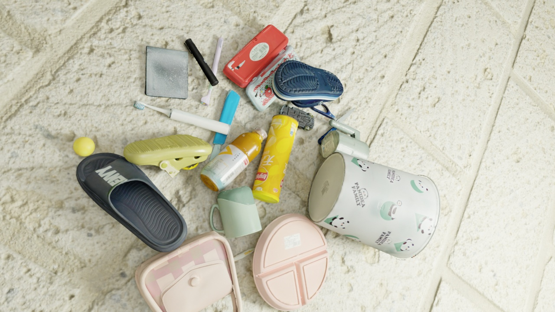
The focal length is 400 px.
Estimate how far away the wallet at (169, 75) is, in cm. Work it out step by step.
Edges: (166, 48), (166, 97)
Physical size across the line of sight ≈ 11.4 cm
Size in the image = 97 − 48 = 49 px
Depth = focal length × physical size / size in the image = 400 × 11.4 / 49 = 93.1 cm
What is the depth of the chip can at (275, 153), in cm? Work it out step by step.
Edges: (286, 115), (263, 201)
Physical size across the line of sight ≈ 22.0 cm
Size in the image = √((286 − 263)² + (201 − 115)²) = 89 px
Depth = focal length × physical size / size in the image = 400 × 22.0 / 89 = 98.9 cm
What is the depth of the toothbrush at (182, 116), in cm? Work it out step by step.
Edges: (134, 103), (229, 130)
Physical size across the line of sight ≈ 22.7 cm
Size in the image = √((229 − 134)² + (130 − 103)²) = 99 px
Depth = focal length × physical size / size in the image = 400 × 22.7 / 99 = 91.7 cm
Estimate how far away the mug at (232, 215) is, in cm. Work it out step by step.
Edges: (209, 222), (257, 210)
Physical size across the line of sight ≈ 11.3 cm
Size in the image = √((257 − 209)² + (222 − 210)²) = 49 px
Depth = focal length × physical size / size in the image = 400 × 11.3 / 49 = 92.2 cm
